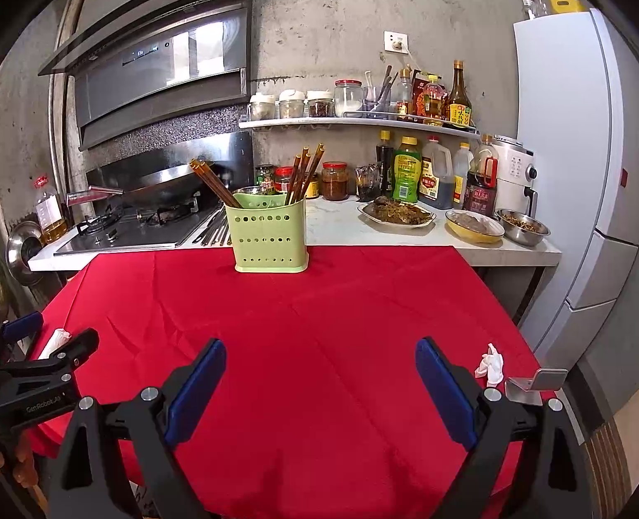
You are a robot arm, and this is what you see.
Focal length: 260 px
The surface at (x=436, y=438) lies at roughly 19.8 centimeters from the camera.
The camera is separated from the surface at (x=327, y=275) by 46.9 centimeters.
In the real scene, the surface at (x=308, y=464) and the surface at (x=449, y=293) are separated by 35.8 centimeters, point to point.
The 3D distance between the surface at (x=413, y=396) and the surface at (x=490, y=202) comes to 72.2 centimeters.
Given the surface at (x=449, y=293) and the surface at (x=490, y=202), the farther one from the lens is the surface at (x=490, y=202).
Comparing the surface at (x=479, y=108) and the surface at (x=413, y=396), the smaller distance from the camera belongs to the surface at (x=413, y=396).
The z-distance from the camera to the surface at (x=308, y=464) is 18.6 centimeters.
